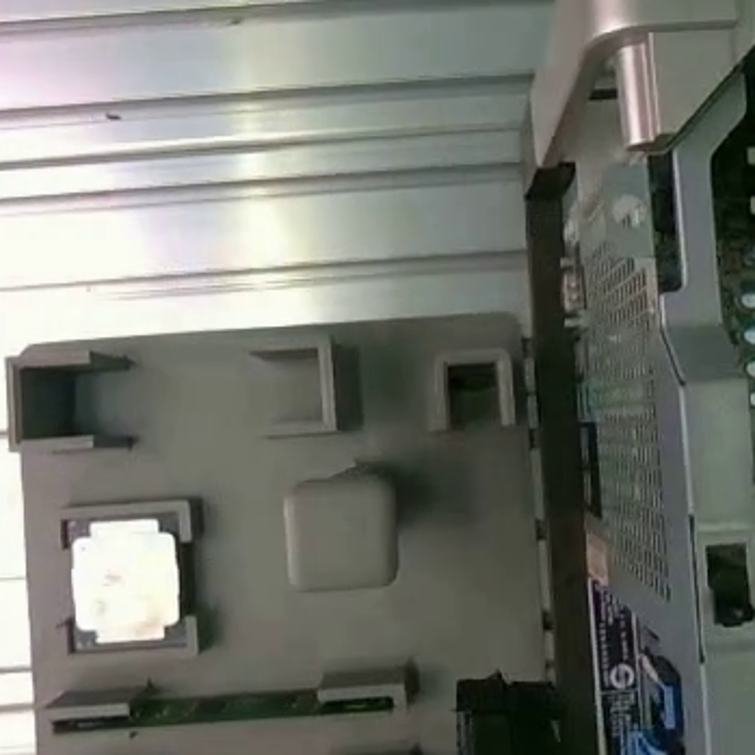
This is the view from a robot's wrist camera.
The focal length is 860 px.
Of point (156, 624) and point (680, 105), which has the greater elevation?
point (680, 105)
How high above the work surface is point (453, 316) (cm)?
0.0
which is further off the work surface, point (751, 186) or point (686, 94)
point (686, 94)
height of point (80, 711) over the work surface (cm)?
2.8
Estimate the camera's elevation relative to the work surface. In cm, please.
37.2
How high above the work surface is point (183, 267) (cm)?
0.0
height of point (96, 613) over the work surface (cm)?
1.9
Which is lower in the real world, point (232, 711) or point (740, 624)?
point (232, 711)
